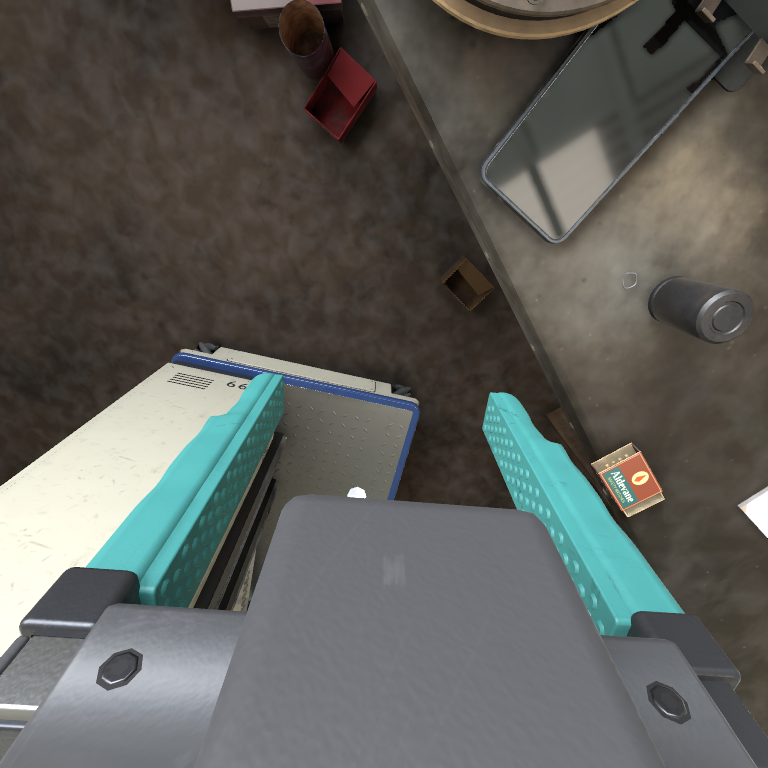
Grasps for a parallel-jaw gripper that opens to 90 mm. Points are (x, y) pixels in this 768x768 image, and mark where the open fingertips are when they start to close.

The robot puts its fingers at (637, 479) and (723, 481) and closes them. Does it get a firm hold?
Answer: No

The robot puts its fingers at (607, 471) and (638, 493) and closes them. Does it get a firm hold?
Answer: No

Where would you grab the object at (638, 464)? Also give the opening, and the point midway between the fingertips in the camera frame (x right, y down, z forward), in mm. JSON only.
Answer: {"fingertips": [[595, 494], [659, 462]], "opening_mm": 61, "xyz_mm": [217, 85, 374]}

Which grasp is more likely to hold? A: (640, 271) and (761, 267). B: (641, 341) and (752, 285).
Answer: B

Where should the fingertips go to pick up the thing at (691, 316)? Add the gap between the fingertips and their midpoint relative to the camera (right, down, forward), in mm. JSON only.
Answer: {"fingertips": [[669, 343], [717, 265]], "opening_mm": 57, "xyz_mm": [214, -54, 290]}

